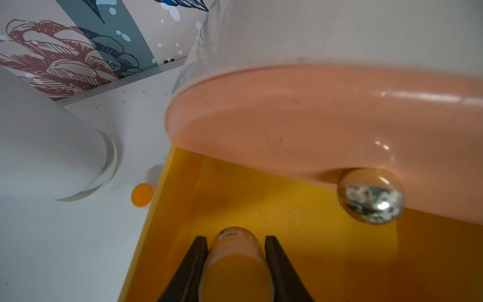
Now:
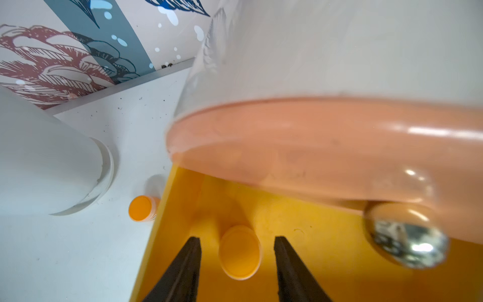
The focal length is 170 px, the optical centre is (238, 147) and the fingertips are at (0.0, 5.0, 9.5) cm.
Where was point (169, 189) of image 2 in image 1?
[166, 171]
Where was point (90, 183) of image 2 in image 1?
[95, 171]
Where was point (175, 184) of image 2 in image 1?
[173, 166]
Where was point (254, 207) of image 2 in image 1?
[250, 192]
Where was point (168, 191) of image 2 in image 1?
[165, 174]
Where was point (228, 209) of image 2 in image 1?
[225, 193]
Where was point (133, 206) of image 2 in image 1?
[135, 193]
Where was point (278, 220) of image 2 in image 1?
[272, 205]
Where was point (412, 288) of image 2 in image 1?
[398, 267]
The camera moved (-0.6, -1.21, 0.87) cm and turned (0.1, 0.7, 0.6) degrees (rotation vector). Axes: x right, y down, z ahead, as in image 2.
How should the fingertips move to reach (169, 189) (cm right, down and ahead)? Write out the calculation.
Same point in image 1: (166, 171)
Lens distortion: small, but non-square pixels can throw off triangulation
Estimated depth ≈ 10.5 cm
Right of the camera ≈ -4.3 cm
Down from the camera ≈ 2.4 cm
Offset = (right, down, depth) - fingertips = (-4.3, 2.4, 10.5) - (0.0, 5.0, 9.5) = (-4.3, -2.6, 1.0) cm
Between the fingers? no
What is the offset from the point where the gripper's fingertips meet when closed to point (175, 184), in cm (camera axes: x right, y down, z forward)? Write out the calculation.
Same point in image 1: (173, 166)
Lens distortion: small, but non-square pixels can throw off triangulation
Estimated depth ≈ 11.1 cm
Right of the camera = (x - centre x) · depth / focal length = (175 - 238) · 11.1 / 170 = -4.1 cm
Down from the camera = (y - centre y) · depth / focal length = (184 - 147) · 11.1 / 170 = 2.4 cm
Offset = (right, down, depth) - fingertips = (-4.1, 2.4, 11.1) - (0.0, 5.0, 9.5) = (-4.1, -2.6, 1.6) cm
Between the fingers? no
